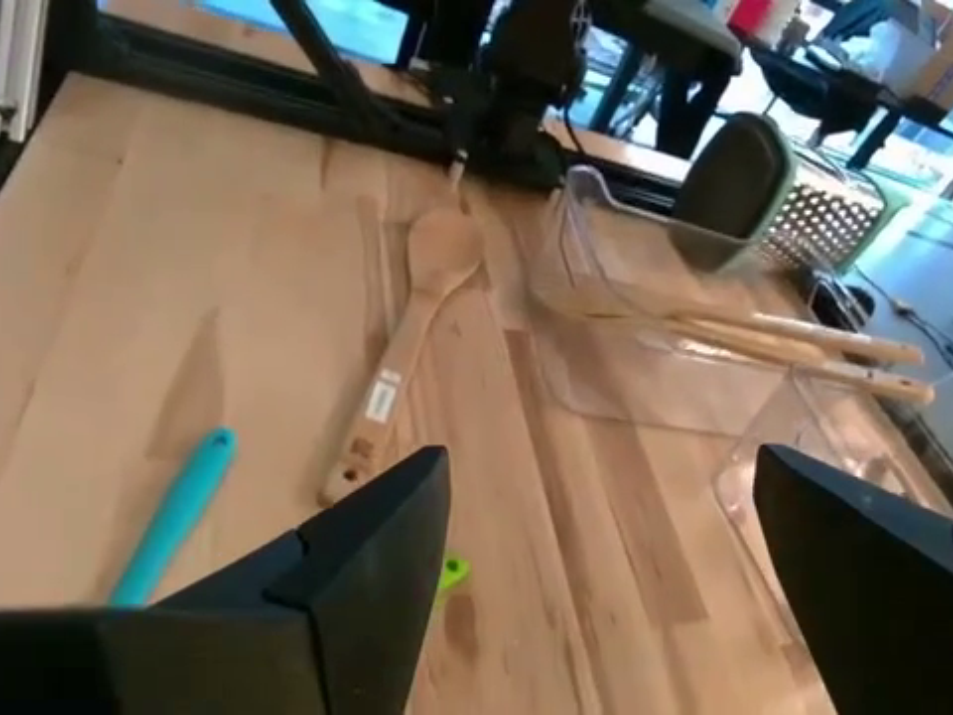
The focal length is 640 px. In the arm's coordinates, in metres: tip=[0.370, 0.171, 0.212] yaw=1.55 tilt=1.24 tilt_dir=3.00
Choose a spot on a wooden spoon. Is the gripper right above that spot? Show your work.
Wooden spoon: at (404, 358)
Going straight down, the gripper lands: below the picture
Offset right in the picture: about -0.036 m
Offset up in the picture: about 0.244 m
Picture right, in the arm's axes = (cos(yaw), sin(yaw)) = (cos(1.55), sin(1.55)) = (0.021, 1.000)
Picture up, in the arm's axes = (-sin(yaw), cos(yaw)) = (-1.000, 0.021)
Move = offset right * picture right + offset up * picture up = -0.036 * (0.021, 1.000) + 0.244 * (-1.000, 0.021) = (-0.245, -0.031) m
Target = tip + move = (0.370, 0.171) + (-0.245, -0.031) = (0.125, 0.140) m
Length of the move = sqrt((-0.245)^2 + (-0.031)^2) = 0.247 m
Lined up (within 0.02 m)? 0.247 >= 0.02, so no
